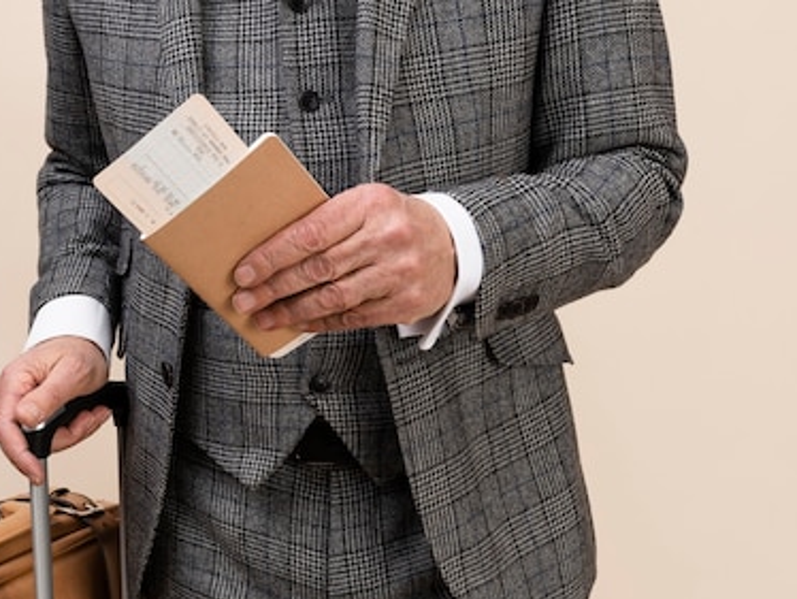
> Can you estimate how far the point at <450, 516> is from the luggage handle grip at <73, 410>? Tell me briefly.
It's about 1.0 feet.
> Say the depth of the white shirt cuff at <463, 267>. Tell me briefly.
That's 4.8 feet.
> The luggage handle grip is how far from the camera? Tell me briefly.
The camera is 5.6 feet from the luggage handle grip.
